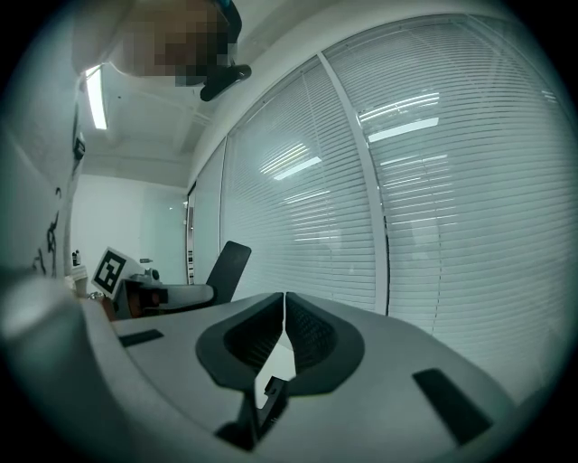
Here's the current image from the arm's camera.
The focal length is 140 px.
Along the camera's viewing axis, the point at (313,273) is 51.9 cm out.
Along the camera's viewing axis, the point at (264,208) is 73.7 cm out.
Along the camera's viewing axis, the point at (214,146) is 146.2 cm out.
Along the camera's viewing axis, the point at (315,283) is 51.0 cm out.
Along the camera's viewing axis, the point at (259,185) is 77.9 cm out.
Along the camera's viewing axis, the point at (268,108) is 80.3 cm out.
